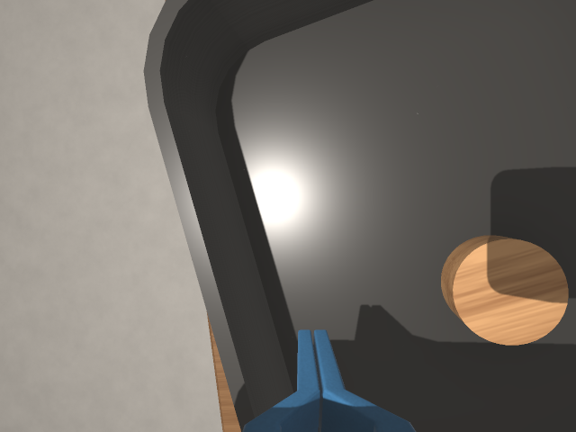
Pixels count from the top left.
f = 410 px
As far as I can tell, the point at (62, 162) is 99.8 centimeters from the camera.
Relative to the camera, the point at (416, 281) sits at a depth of 22.4 centimeters.
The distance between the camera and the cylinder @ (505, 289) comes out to 19.3 centimeters.
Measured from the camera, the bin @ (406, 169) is 22.3 centimeters away.
